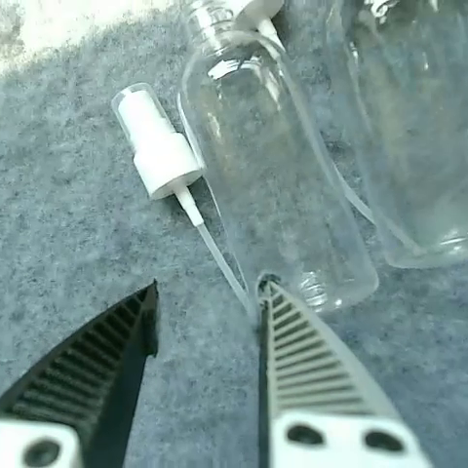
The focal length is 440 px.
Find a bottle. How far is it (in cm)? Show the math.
Location: (289, 221)
Edges: (206, 180), (318, 135)
Apparent size = sqrt((318 - 206)**2 + (180 - 135)**2) = 121 px
Actual size ~ 4.6 cm
Depth = focal length * actual size / apparent size = 440 * 4.6 / 121 = 16.7 cm
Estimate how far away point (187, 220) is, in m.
0.178
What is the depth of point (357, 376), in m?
0.089
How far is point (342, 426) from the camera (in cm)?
7.5
